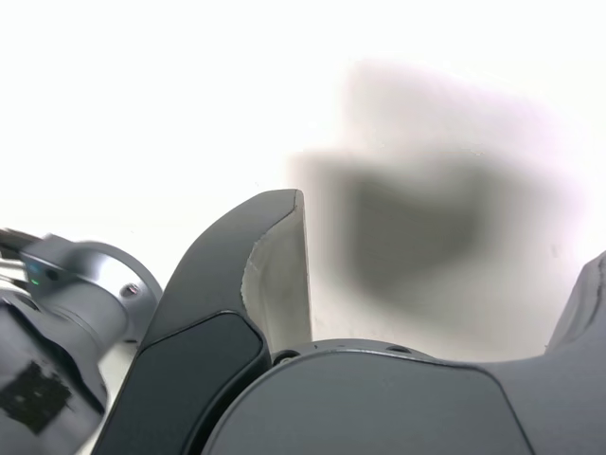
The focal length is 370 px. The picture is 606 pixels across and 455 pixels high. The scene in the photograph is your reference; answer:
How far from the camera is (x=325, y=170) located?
0.23 m

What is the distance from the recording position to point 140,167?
10.07 inches

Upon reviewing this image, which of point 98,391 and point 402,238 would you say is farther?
point 98,391

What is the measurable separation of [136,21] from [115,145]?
82 millimetres

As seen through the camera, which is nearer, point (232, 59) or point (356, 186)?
point (232, 59)

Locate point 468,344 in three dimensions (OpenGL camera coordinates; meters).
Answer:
(0.124, -0.086, -0.270)

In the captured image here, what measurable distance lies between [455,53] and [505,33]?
2.3 cm

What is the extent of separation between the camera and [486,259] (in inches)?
9.22

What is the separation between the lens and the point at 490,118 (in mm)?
195

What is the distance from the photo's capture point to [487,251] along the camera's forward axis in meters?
0.23

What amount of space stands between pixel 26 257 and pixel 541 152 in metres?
0.36

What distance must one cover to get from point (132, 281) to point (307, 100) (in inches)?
7.76

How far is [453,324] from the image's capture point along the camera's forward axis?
264 millimetres

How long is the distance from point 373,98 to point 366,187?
0.05m

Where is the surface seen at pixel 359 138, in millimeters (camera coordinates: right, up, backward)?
(34, 52, -215)

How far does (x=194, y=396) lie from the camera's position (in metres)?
0.06

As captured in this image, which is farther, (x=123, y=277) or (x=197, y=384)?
(x=123, y=277)

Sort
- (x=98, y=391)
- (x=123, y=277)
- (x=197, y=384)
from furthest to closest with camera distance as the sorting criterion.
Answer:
(x=123, y=277), (x=98, y=391), (x=197, y=384)

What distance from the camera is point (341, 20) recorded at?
18.8 centimetres

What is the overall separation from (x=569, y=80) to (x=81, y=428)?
14.02 inches

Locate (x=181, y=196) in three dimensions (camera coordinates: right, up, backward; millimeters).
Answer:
(-84, 22, -260)

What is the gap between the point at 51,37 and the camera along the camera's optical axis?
0.22 meters

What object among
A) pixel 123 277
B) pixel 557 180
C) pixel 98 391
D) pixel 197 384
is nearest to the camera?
pixel 197 384
